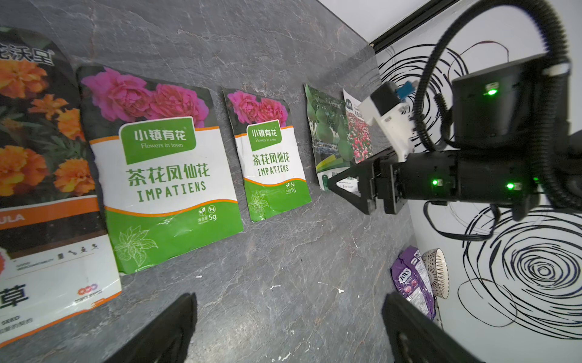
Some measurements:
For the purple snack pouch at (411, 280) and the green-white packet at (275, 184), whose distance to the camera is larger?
the purple snack pouch
